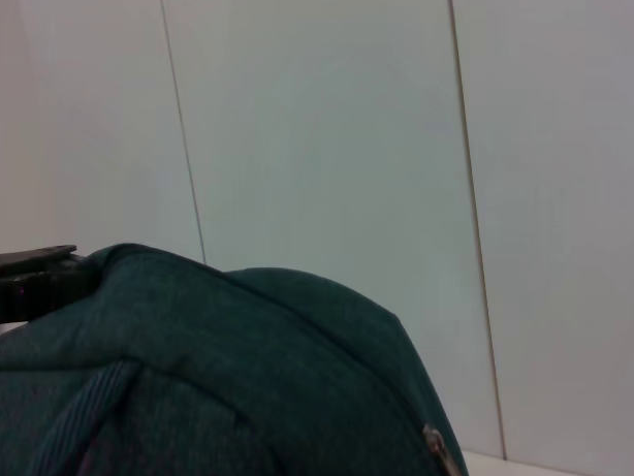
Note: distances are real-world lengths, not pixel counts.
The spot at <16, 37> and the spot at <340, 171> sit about 69.2 cm from each other.
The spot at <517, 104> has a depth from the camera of 45.1 cm.
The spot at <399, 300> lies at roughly 54.6 cm from the camera.
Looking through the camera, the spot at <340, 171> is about 57.2 cm away.
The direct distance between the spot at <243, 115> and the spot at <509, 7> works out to 30.0 cm.
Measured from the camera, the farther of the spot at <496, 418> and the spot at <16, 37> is the spot at <16, 37>.
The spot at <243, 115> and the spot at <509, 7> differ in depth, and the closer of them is the spot at <509, 7>.
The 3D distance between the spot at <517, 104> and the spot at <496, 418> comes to 24.5 cm.
